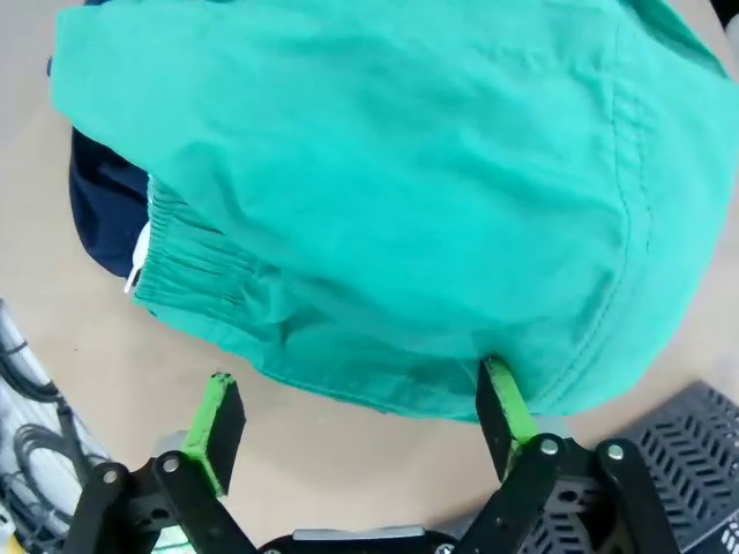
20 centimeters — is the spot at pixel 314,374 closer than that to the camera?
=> Yep
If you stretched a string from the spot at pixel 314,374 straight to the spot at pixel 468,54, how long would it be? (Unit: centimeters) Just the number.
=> 12.1
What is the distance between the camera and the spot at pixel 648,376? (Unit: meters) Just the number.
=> 0.264
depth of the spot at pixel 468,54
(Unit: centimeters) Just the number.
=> 9.8
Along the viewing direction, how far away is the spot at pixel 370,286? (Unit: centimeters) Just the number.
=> 12.4
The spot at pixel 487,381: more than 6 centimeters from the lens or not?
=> Yep
